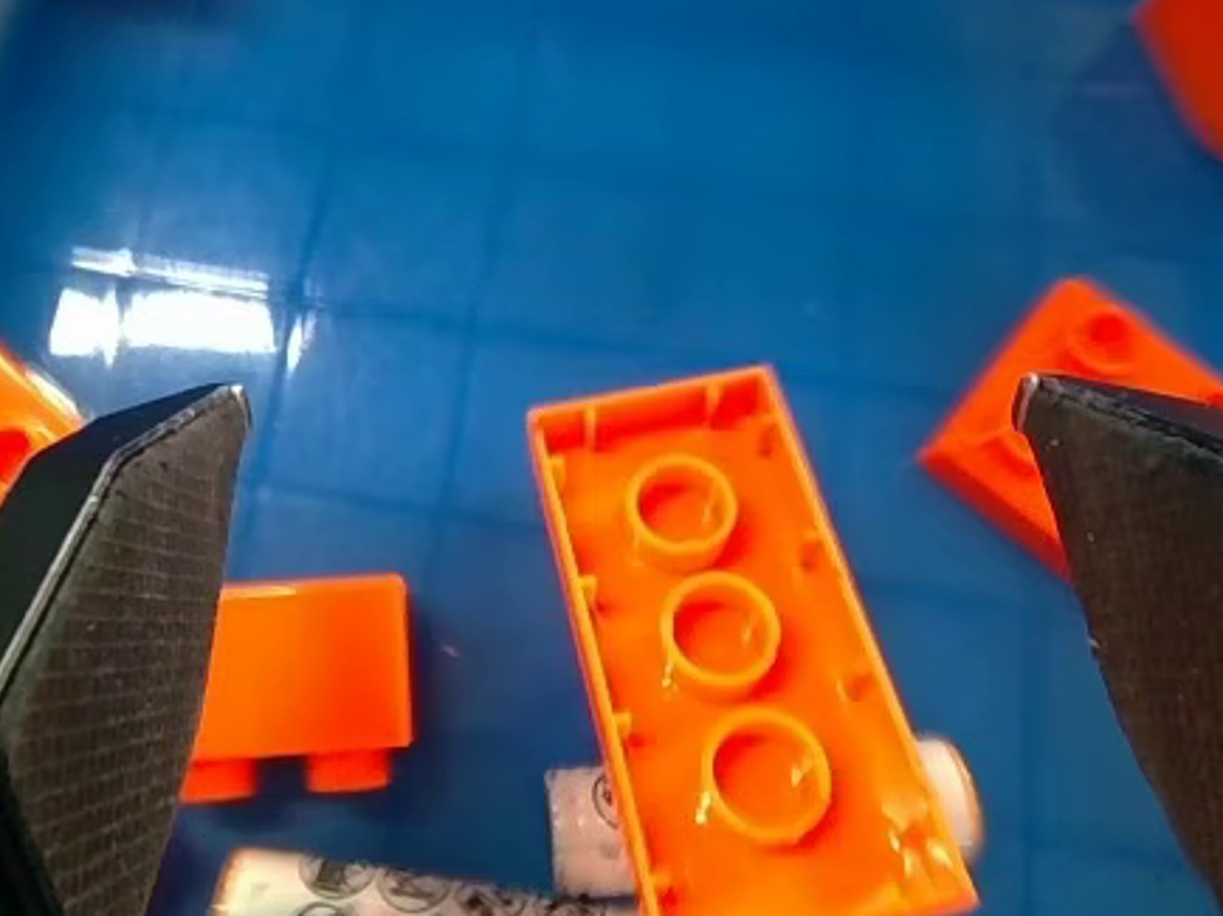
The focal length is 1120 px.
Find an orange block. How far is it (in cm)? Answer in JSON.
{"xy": [787, 827], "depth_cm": 11.3}
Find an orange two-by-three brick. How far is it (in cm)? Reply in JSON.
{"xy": [311, 680], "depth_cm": 13.2}
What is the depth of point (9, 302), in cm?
16.9
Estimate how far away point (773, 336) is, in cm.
16.8
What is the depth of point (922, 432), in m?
0.162
